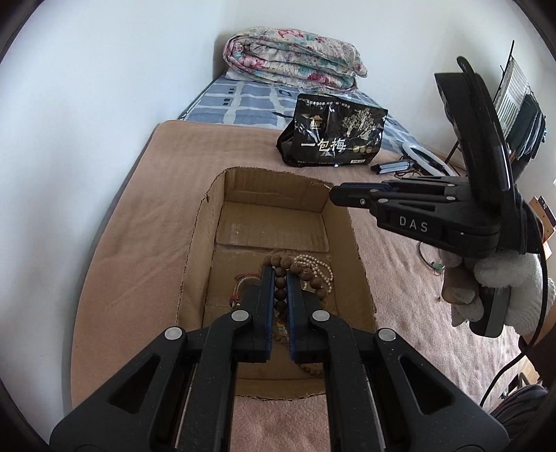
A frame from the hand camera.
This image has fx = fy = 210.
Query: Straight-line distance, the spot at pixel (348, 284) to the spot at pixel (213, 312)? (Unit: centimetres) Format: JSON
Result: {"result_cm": 15.5}
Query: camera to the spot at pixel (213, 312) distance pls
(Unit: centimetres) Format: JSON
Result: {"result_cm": 20.8}
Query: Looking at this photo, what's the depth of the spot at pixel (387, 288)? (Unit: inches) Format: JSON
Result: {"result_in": 10.7}
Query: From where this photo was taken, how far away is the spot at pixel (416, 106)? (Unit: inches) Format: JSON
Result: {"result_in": 56.2}
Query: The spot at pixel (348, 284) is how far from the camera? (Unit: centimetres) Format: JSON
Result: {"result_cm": 23.1}
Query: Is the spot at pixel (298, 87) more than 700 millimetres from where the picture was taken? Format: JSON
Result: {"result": true}
